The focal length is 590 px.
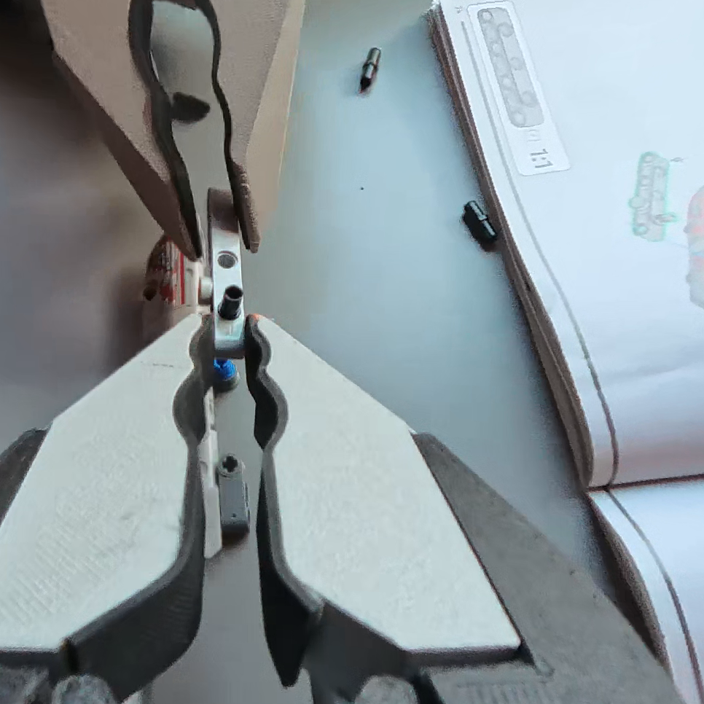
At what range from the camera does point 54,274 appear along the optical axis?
205 millimetres

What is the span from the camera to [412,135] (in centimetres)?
23.1

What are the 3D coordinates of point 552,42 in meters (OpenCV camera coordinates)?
(0.068, -0.113, 0.240)

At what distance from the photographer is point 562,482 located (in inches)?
7.02

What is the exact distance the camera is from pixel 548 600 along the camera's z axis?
0.07m

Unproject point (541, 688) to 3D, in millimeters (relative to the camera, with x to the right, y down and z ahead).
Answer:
(18, 35, 65)

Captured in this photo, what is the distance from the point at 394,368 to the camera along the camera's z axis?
0.630 feet

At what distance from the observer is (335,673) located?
7.0cm

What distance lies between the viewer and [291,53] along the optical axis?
15.0 centimetres

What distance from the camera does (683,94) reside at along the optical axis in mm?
231

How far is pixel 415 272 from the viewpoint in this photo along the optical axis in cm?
20.6

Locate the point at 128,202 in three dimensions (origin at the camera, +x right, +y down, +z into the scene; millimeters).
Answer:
(-89, -59, 219)
